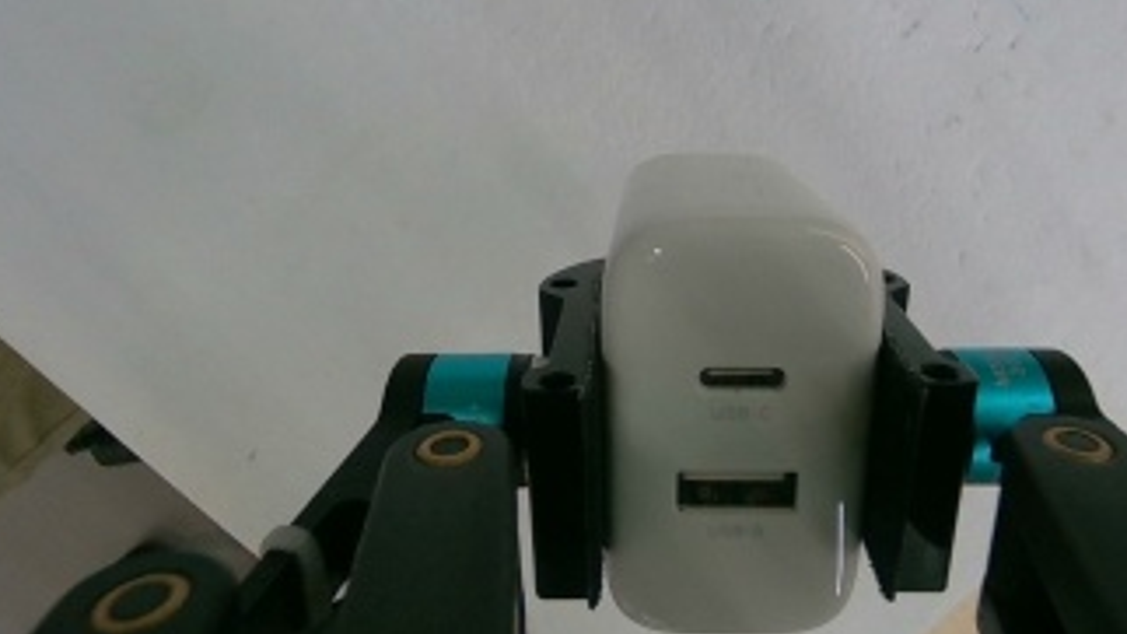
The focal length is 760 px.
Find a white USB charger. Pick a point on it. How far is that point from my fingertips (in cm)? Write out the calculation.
Where the fingertips would meet: at (696, 320), depth ≈ 11.2 cm
White USB charger: at (740, 415), depth ≈ 8.6 cm
Ahead = object depth - fingertip depth = 8.6 - 11.2 = -2.6 cm
Right of the fingertips ≈ 0.3 cm
Down from the fingertips ≈ 0.9 cm
Distance = √(ahead² + right² + down²) = √((-2.6)² + 0.3² + 0.9²) = 2.8 cm
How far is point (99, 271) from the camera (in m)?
0.183
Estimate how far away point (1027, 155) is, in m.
0.211
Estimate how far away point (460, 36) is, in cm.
18.6
